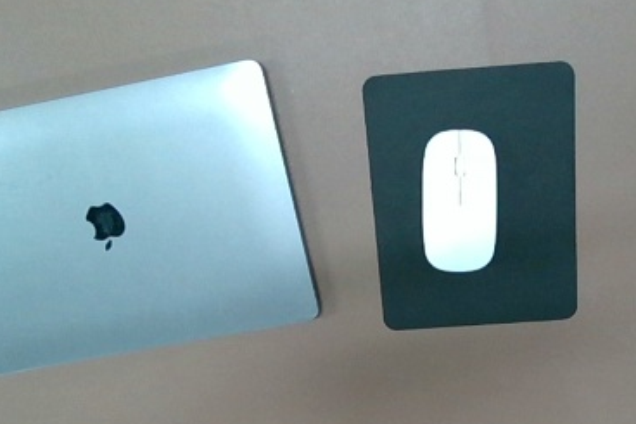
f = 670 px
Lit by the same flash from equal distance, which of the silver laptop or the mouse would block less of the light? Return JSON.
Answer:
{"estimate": "the mouse"}
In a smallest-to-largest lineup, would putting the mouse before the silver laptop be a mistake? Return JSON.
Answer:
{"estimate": "no"}
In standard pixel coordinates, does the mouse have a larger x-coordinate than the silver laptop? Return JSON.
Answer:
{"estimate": "yes"}
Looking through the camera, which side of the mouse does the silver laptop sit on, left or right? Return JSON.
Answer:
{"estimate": "left"}
